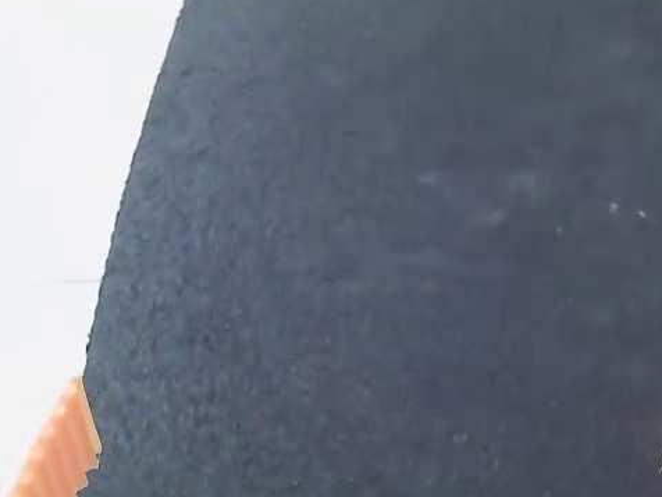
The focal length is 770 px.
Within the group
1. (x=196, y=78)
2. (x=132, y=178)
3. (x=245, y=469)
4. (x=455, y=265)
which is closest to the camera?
(x=245, y=469)

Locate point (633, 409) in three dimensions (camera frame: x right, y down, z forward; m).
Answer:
(0.144, 0.077, 0.337)

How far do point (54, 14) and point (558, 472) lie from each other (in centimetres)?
54.0

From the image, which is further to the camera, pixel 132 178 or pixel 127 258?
pixel 132 178

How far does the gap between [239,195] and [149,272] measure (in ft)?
0.226

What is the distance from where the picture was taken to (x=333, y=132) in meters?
0.457

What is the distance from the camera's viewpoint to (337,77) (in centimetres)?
48.4

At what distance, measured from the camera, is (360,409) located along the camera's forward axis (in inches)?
14.12

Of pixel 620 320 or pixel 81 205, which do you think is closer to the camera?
pixel 620 320

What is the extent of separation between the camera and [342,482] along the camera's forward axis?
34.0 centimetres

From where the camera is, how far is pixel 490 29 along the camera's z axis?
1.617ft

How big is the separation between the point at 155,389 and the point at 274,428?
2.69 inches

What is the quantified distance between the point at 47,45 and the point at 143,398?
0.347 meters

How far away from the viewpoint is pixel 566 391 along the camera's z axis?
1.142ft

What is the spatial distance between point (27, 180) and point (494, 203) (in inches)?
12.39

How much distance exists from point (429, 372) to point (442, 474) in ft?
0.171

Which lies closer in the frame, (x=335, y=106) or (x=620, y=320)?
(x=620, y=320)

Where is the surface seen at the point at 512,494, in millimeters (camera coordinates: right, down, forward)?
(81, 111, 325)

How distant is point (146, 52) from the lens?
0.540 metres

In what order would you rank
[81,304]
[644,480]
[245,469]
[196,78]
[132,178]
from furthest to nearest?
[196,78], [132,178], [81,304], [245,469], [644,480]

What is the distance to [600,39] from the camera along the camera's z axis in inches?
18.76

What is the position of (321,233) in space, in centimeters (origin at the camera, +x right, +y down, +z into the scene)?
(-0.5, -0.8, 41.8)

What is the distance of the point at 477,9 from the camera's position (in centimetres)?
50.6
